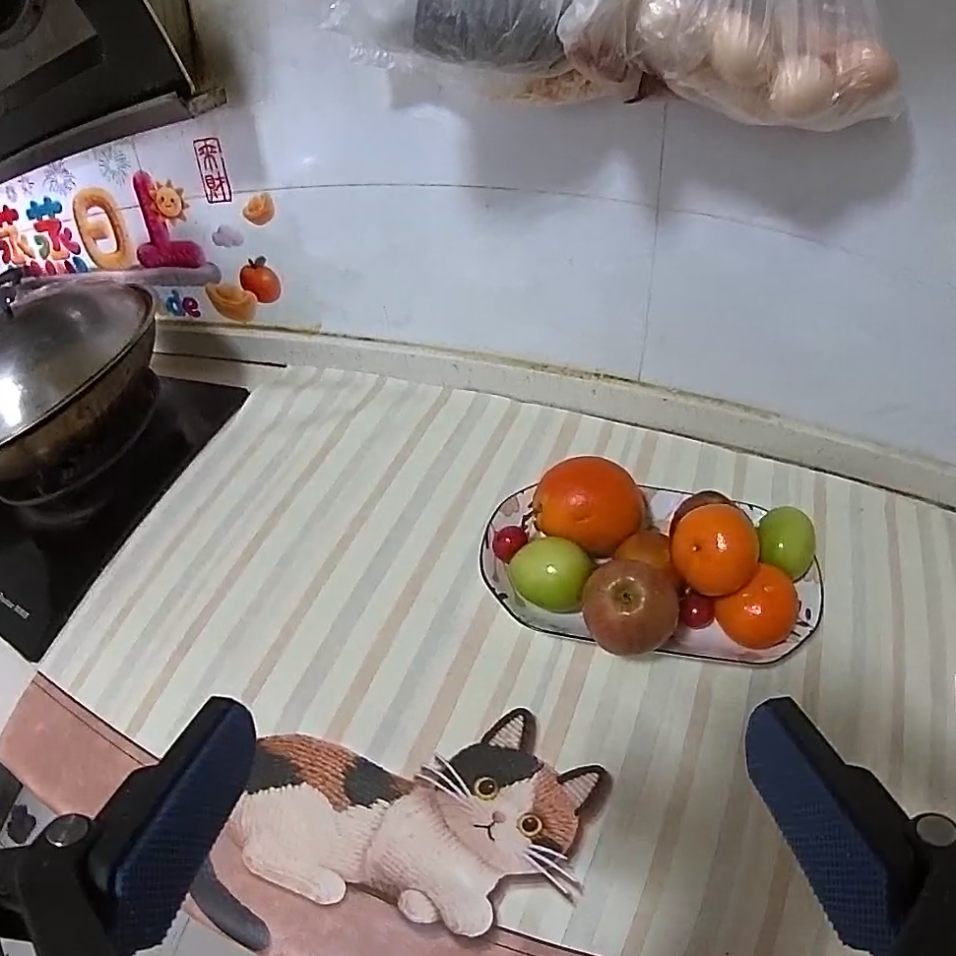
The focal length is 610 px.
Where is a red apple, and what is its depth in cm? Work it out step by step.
Position in the image: (629, 606)
Edge pixels: (630, 560), (630, 657)
Apparent span = 657 - 560 = 97 px
Real span ≈ 6.3 cm
Distance = focal length · real span / apparent span = 610 · 6.3 / 97 = 39.6 cm
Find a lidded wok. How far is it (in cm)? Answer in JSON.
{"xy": [31, 368], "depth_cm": 45.1}
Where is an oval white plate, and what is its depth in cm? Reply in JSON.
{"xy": [522, 611], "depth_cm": 44.5}
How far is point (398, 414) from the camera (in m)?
0.636
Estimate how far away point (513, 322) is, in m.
0.585
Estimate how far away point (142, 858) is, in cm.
6.6
